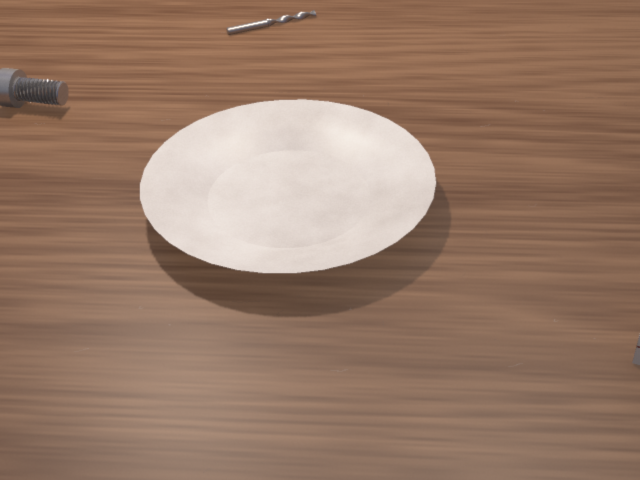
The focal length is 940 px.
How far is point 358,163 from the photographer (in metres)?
0.543

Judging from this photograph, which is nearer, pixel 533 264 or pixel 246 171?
pixel 533 264

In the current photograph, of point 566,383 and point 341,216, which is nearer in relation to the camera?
point 566,383

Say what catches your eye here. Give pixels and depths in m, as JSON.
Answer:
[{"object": "plate", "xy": [287, 186], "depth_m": 0.530}, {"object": "bolt", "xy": [30, 89], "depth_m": 0.596}]

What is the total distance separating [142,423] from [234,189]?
16.7 centimetres

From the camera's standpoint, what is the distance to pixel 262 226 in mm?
503

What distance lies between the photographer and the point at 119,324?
0.453 metres

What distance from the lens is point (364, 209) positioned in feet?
1.680

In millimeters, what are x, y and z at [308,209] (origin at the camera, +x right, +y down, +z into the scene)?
(-6, -17, 513)

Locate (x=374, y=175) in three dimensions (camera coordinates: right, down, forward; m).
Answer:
(0.031, -0.037, 0.532)

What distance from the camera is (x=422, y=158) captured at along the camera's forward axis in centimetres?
52.5

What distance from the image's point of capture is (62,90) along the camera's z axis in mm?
597

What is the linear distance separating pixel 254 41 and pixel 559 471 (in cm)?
40.3

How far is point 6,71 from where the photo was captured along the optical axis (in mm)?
597

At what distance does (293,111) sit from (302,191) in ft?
0.223

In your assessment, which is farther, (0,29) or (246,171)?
(0,29)

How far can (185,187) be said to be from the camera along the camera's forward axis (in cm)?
52.1

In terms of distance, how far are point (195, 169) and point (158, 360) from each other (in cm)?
13.9
